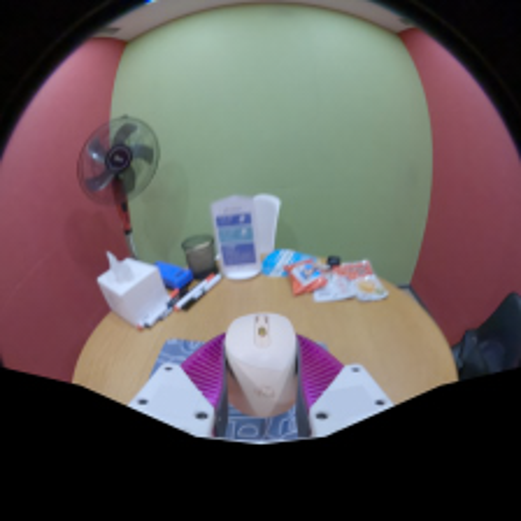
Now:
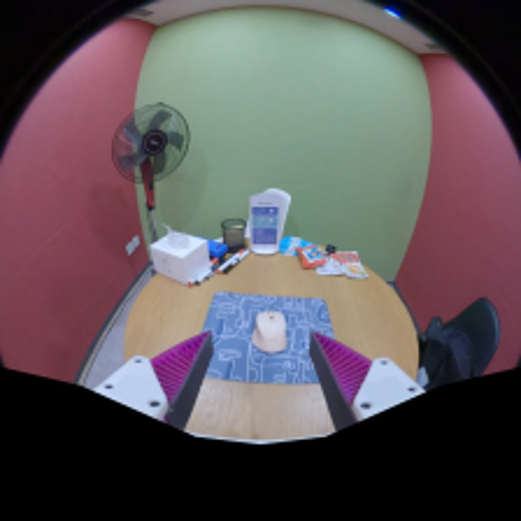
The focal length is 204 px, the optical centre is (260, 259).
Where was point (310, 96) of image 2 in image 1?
[291, 87]
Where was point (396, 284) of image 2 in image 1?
[413, 288]
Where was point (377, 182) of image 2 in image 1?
[381, 175]
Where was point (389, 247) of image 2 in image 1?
[402, 248]
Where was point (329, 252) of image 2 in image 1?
[331, 266]
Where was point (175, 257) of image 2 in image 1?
[115, 293]
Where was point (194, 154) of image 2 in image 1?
[172, 168]
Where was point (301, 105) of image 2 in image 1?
[282, 98]
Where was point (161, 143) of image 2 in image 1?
[126, 158]
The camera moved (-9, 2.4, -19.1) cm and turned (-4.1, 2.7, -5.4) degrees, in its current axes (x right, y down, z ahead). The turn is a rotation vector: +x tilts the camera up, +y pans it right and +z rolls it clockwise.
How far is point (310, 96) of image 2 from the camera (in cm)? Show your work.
In image 1: (291, 87)
Lens distortion: too large to triangulate
Depth: about 98.1 cm
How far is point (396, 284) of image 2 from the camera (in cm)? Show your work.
In image 1: (413, 288)
Lens distortion: too large to triangulate
Depth: about 165.9 cm
